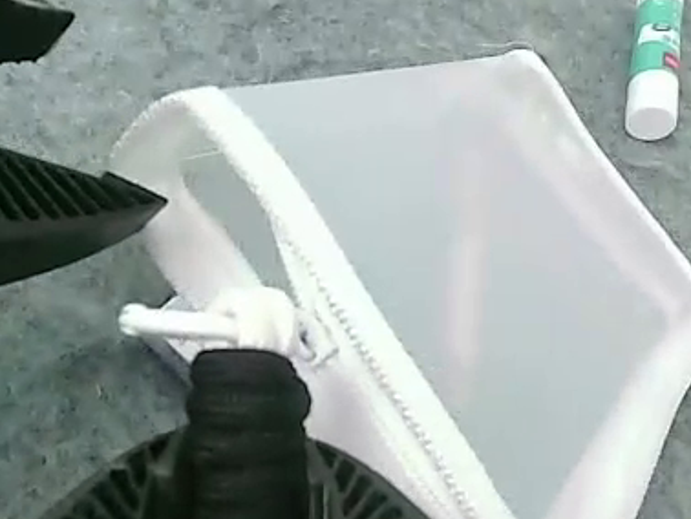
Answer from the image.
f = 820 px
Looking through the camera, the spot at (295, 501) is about 12.7cm away.
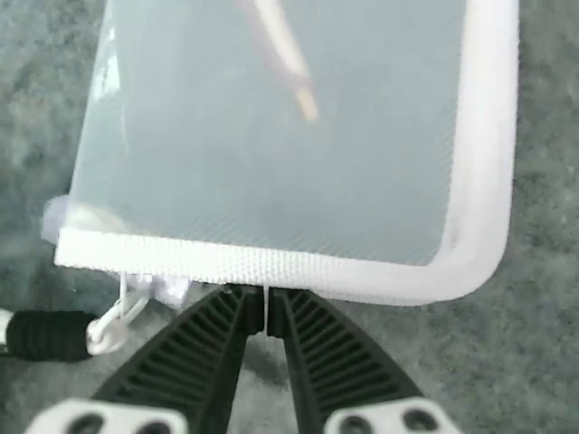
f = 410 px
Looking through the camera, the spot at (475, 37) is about 14.9cm away.
